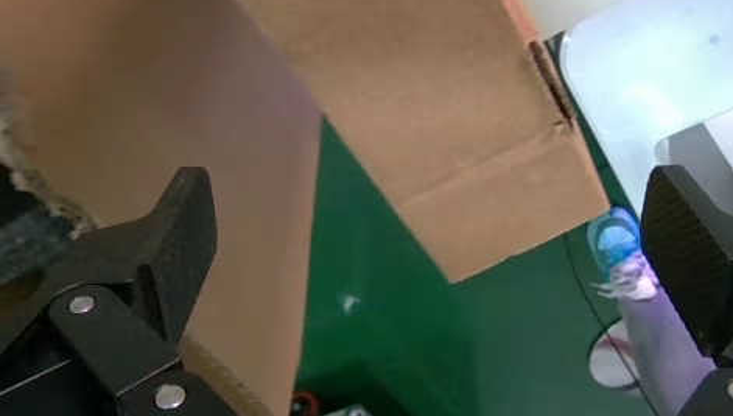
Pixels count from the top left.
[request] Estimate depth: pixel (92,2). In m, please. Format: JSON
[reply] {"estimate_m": 0.289}
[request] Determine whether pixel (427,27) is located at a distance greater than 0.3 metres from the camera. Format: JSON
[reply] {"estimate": false}
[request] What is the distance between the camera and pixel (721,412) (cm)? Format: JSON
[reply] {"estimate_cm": 8.3}
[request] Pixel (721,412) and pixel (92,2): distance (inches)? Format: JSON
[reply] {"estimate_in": 11.2}
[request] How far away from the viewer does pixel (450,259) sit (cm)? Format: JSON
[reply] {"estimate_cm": 19.6}
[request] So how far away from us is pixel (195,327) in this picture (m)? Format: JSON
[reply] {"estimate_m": 0.289}
